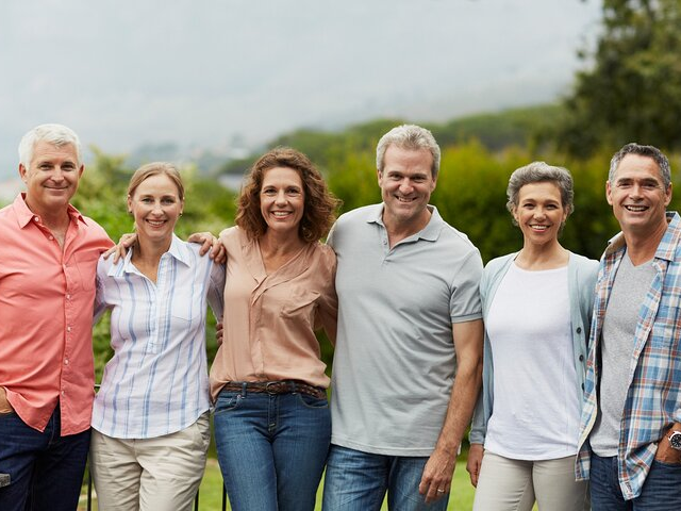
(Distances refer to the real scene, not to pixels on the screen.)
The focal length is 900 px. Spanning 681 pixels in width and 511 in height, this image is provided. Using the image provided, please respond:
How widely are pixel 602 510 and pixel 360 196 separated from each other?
7.89 m

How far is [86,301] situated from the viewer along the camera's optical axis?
374 cm

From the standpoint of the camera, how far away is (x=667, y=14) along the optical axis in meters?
19.2

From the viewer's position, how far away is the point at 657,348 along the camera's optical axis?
3.17 m

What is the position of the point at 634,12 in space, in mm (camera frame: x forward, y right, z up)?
(19922, 6516, 5385)

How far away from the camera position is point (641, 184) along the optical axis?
331 centimetres

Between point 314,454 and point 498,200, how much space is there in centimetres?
759

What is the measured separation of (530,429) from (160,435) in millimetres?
1463

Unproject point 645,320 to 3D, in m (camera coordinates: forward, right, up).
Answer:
(3.20, 1.08, -0.23)

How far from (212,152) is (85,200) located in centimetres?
5659

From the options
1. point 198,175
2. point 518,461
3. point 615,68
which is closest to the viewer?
point 518,461

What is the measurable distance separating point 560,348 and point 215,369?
1.39 metres

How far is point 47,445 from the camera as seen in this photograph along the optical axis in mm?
3645

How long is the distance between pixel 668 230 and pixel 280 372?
1566 millimetres

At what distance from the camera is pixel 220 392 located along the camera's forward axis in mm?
3656

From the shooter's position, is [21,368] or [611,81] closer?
[21,368]

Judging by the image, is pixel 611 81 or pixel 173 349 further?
pixel 611 81

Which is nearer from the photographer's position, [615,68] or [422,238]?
[422,238]

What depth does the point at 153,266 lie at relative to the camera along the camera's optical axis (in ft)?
12.3

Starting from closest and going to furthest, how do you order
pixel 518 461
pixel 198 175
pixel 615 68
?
1. pixel 518 461
2. pixel 198 175
3. pixel 615 68

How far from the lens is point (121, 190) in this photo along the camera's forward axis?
11.5 meters

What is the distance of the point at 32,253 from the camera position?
3.65 m

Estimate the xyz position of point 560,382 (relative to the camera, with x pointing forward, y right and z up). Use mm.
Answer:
(3473, 849, -491)
